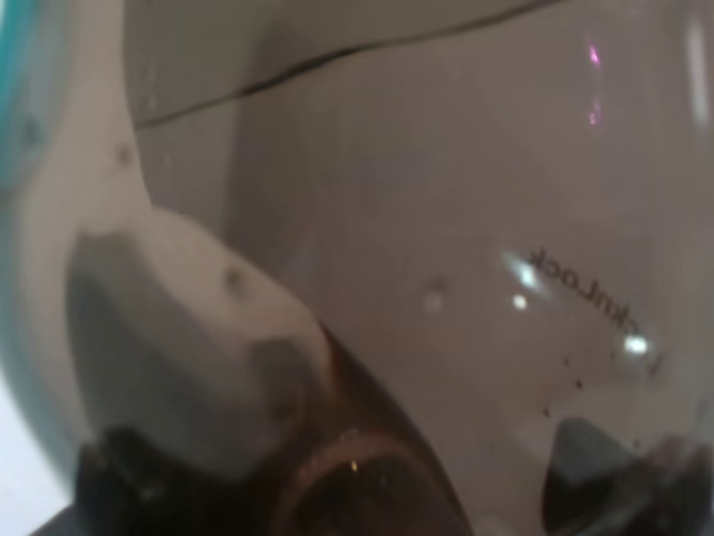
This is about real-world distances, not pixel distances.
The spot at pixel (37, 441) to the spot at pixel (34, 478), how far?
Answer: 11 mm
Can you tell if the spot at pixel (34, 478) is more than 500 mm away from the camera?
A. Yes
B. No
Answer: B
What distance is the spot at pixel (37, 441) from the camera at?
A. 122 mm
B. 217 mm
Answer: B
